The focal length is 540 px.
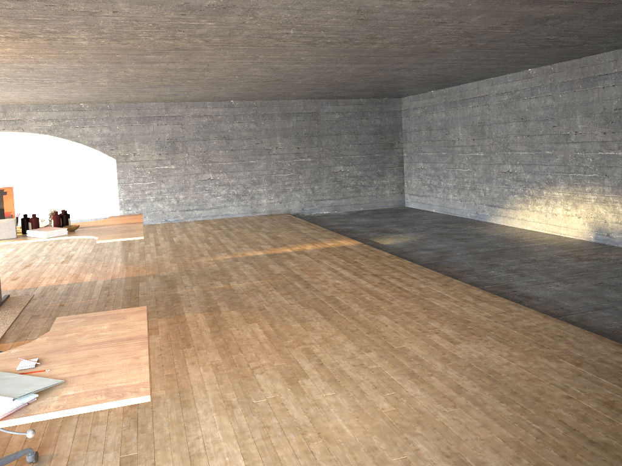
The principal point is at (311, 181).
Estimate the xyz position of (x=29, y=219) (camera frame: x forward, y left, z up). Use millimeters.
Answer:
(5066, 2660, -363)

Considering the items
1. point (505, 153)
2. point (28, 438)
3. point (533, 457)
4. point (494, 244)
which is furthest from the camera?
point (505, 153)

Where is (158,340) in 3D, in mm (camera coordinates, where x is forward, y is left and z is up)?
(4134, 1173, -1228)

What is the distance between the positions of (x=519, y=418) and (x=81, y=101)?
31.6 feet

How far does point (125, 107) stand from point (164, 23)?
272 inches

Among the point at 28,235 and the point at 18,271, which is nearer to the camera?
the point at 28,235

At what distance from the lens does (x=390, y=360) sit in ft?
11.6

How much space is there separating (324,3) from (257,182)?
794 cm

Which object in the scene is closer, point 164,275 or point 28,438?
point 28,438

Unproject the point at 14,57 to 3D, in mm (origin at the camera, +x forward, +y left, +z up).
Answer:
(5638, 3114, 1295)

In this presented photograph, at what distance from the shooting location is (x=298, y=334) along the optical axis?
4123mm

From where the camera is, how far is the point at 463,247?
7.61 metres

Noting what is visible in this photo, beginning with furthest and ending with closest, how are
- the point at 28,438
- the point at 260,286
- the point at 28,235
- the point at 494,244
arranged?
1. the point at 494,244
2. the point at 260,286
3. the point at 28,235
4. the point at 28,438

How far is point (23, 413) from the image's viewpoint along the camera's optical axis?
146cm

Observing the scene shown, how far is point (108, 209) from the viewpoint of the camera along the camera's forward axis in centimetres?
1120

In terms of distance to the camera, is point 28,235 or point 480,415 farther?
point 28,235

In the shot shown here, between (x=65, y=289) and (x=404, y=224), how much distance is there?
20.0ft

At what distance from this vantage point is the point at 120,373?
1.70m

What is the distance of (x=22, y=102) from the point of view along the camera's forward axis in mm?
9854

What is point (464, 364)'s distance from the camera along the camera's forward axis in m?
3.41

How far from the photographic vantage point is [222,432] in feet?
8.92

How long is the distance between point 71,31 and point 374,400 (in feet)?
12.6

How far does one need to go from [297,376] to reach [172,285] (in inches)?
113
